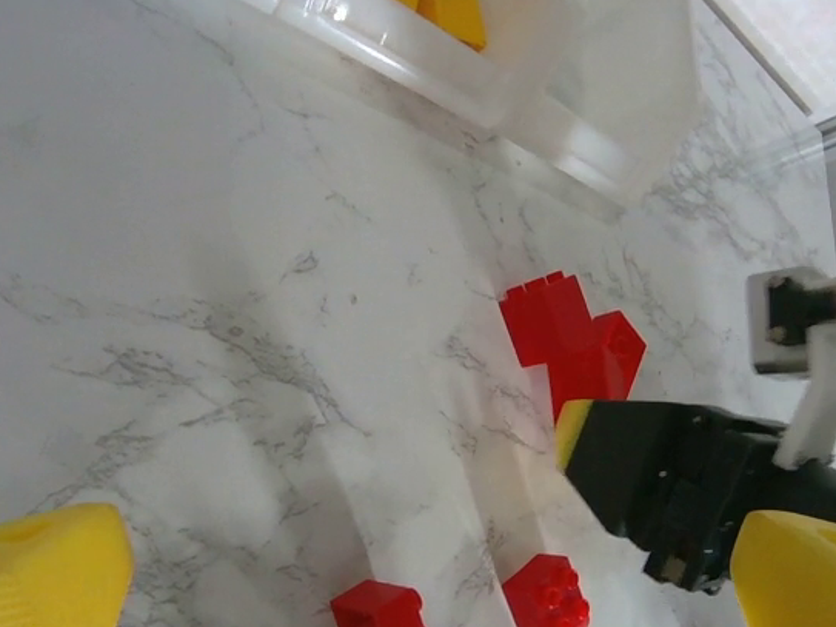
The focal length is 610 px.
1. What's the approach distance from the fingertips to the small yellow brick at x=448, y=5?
0.273 metres.
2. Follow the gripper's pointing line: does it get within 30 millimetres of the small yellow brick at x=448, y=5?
No.
